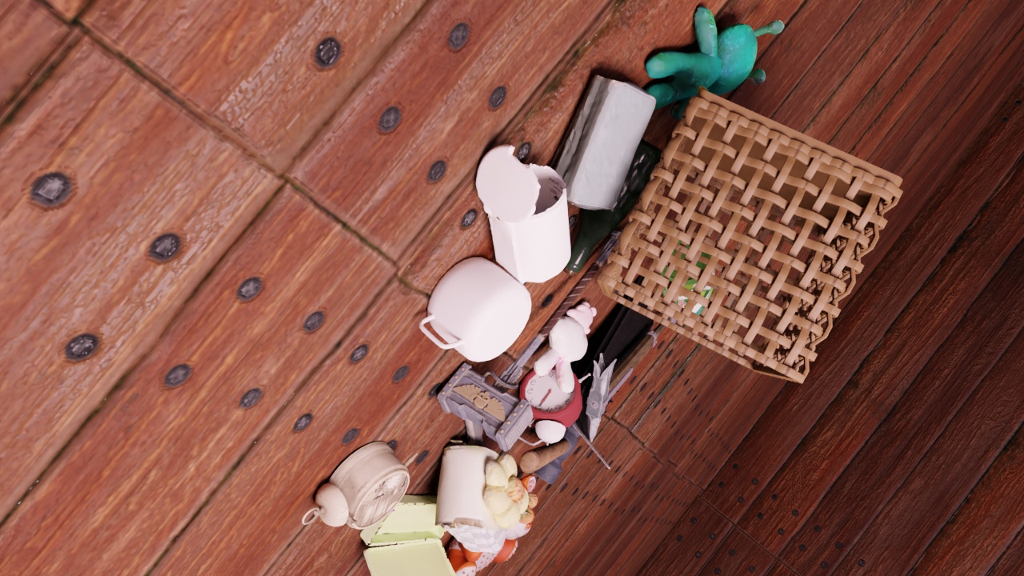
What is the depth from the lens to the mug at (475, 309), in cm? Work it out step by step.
Edges: (501, 267), (440, 348)
Physical size across the line of sight ≈ 10.2 cm
Apparent size = sqrt((501 - 440)^2 + (348 - 267)^2) = 101 px
Focal length ≈ 730 px
Depth = focal length * physical size / apparent size = 730 * 10.2 / 101 = 73.7 cm
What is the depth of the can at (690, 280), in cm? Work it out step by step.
Edges: (708, 254), (681, 307)
Physical size across the line of sight ≈ 9.3 cm
Apparent size = sqrt((708 - 681)^2 + (307 - 254)^2) = 59 px
Depth = focal length * physical size / apparent size = 730 * 9.3 / 59 = 115.1 cm
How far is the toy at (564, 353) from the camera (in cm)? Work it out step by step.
Edges: (588, 302), (559, 388)
Physical size across the line of sight ≈ 12.1 cm
Apparent size = sqrt((588 - 559)^2 + (388 - 302)^2) = 91 px
Depth = focal length * physical size / apparent size = 730 * 12.1 / 91 = 97.1 cm
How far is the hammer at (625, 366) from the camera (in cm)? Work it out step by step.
Edges: (659, 324), (585, 437)
Physical size across the line of sight ≈ 20.7 cm
Apparent size = sqrt((659 - 585)^2 + (437 - 324)^2) = 135 px
Depth = focal length * physical size / apparent size = 730 * 20.7 / 135 = 111.9 cm
